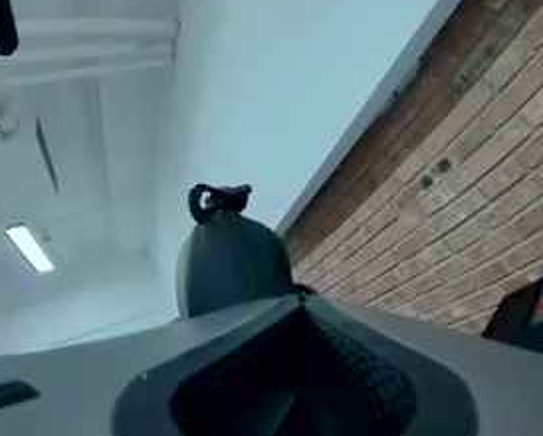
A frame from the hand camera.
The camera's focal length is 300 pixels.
Query: Need to know if the spot at (135,367) is further from the camera than the spot at (419,165). (yes/no)
Result: No
Query: The spot at (389,262) — depth?
Result: Approx. 949mm
Query: Which of the two, the spot at (324,135) or the spot at (135,50), is further from the camera?
Result: The spot at (135,50)
Query: camera to the spot at (534,157) longer than camera to the spot at (157,96)? (yes/no)
Result: No
Query: Distance from the spot at (534,157) to the spot at (324,135)?
Result: Approx. 549mm
Query: Roughly how far is the spot at (135,367) from the spot at (157,96) in the actual scene?
Result: Approx. 2368mm
